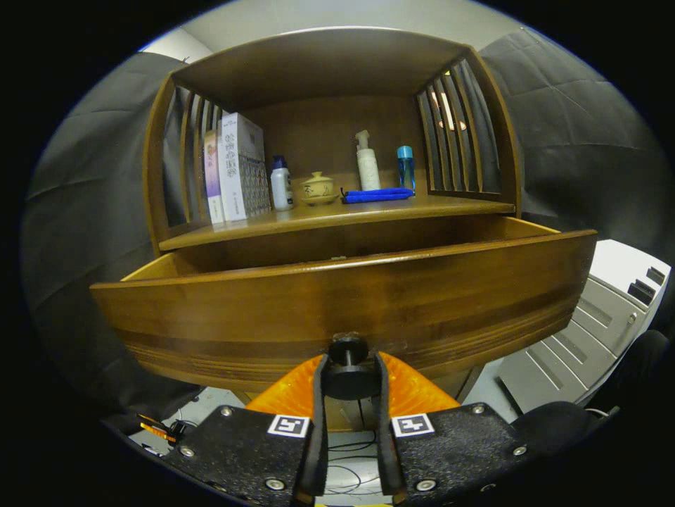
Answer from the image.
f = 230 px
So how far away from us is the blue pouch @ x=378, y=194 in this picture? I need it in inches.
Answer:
16.8 inches, roughly.
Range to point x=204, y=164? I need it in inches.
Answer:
It's about 15.4 inches away.
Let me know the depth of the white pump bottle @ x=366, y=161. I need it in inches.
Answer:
About 18.9 inches from the camera.
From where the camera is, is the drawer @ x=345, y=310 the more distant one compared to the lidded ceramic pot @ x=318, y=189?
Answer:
No
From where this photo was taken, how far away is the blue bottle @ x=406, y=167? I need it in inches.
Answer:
18.5 inches, roughly.
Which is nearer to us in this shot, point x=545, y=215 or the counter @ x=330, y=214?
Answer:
The counter @ x=330, y=214, I think.
